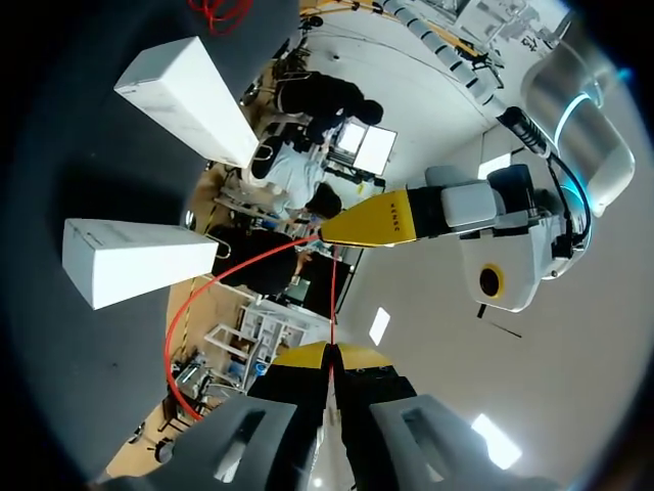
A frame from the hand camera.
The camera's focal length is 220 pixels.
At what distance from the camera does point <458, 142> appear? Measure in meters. About 2.75 meters from the camera.
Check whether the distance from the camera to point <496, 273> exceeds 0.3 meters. no
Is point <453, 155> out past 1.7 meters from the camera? yes
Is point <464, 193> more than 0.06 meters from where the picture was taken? yes
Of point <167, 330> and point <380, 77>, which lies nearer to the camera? Point <167, 330> is the nearer one.
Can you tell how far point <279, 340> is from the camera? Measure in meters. Roughly 4.35 meters from the viewpoint.
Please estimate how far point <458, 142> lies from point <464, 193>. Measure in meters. Estimated: 3.72 meters.
